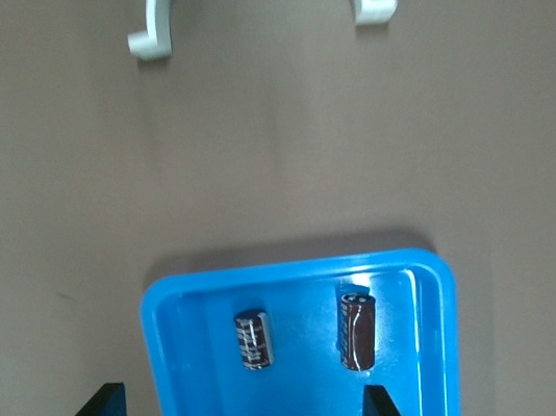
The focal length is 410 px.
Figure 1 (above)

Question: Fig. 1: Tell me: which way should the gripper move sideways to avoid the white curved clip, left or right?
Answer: right

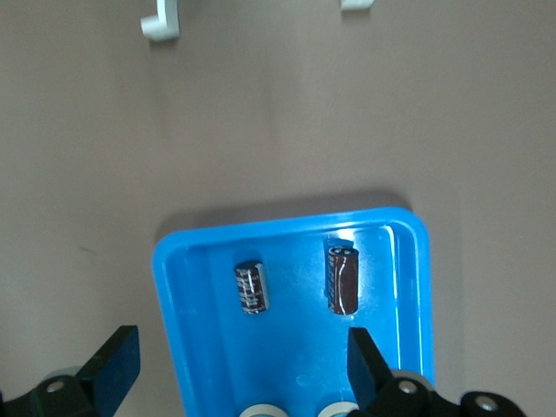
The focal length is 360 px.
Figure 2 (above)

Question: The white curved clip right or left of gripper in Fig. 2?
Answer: left

